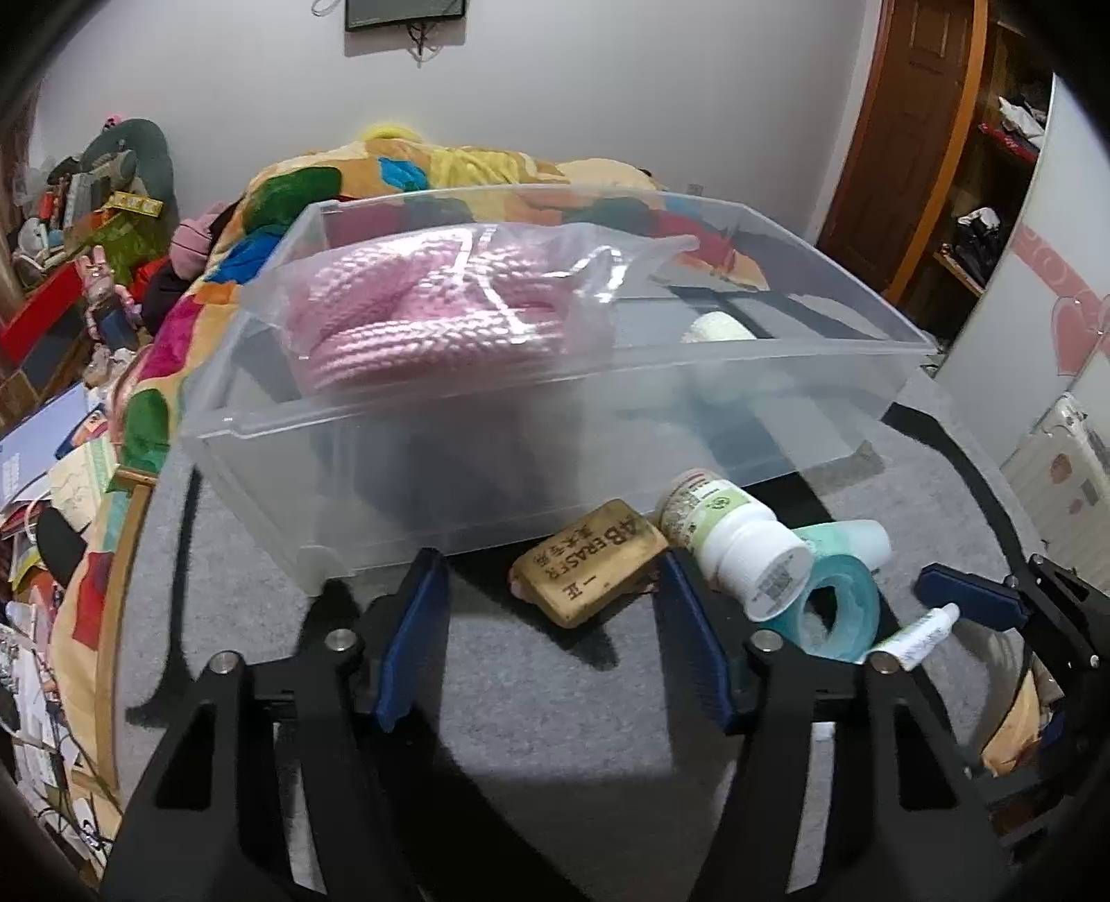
- Compute the position of the white pill bottle relative to the camera in mm. Axis convention: x right, y down, z forward.
= (47, 26, 102)
